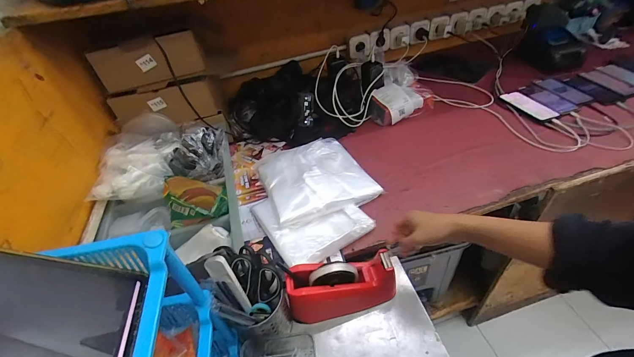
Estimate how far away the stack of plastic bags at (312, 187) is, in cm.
76.1
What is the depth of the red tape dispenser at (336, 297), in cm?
55.2
